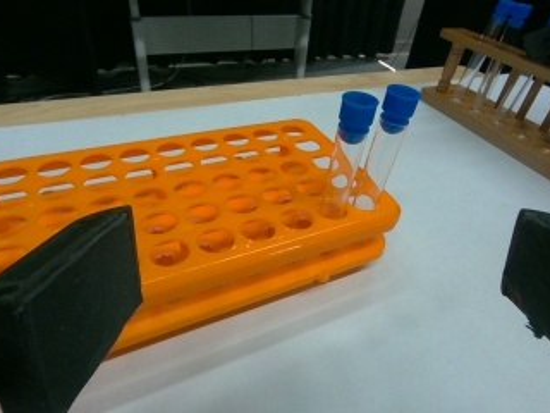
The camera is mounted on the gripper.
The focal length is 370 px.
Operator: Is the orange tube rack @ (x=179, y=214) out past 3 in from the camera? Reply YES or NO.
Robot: YES
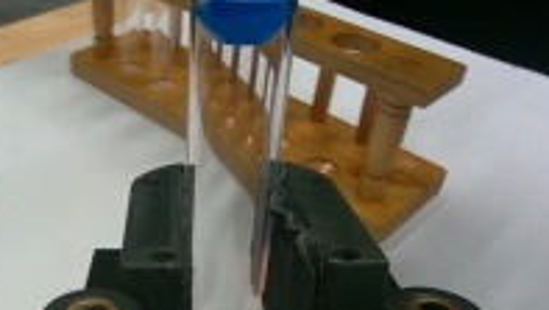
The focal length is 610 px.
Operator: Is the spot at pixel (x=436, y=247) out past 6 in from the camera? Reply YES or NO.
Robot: YES
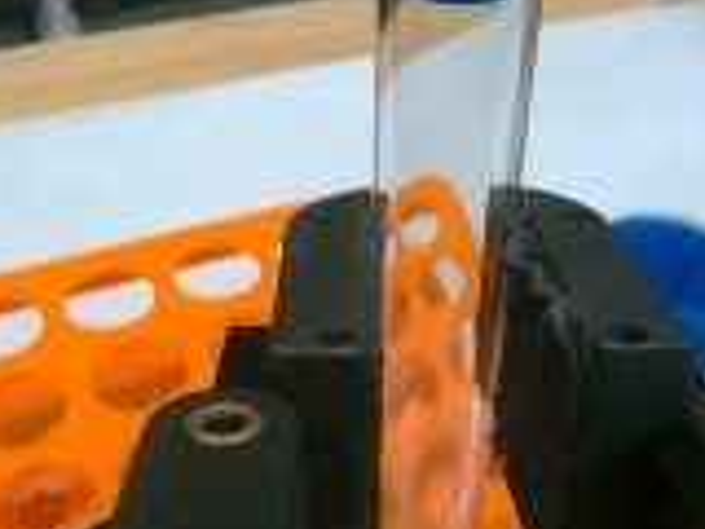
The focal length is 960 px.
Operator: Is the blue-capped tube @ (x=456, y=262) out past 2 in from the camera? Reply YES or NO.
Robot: YES
